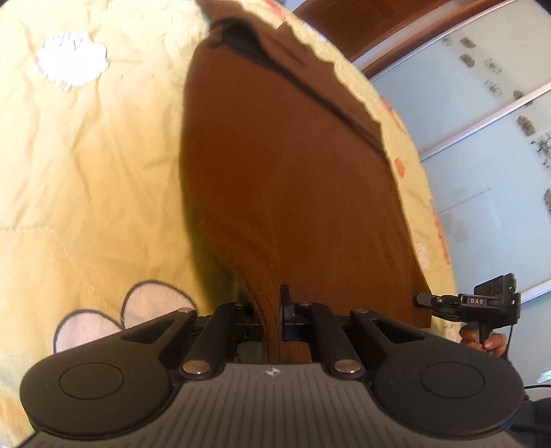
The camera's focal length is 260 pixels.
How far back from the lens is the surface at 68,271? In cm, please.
9.2
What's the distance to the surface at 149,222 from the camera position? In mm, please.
135
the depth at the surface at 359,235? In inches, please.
10.9
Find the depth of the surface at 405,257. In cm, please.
35.2
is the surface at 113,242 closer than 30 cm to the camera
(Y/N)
Y
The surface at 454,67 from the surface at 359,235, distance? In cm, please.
150.2
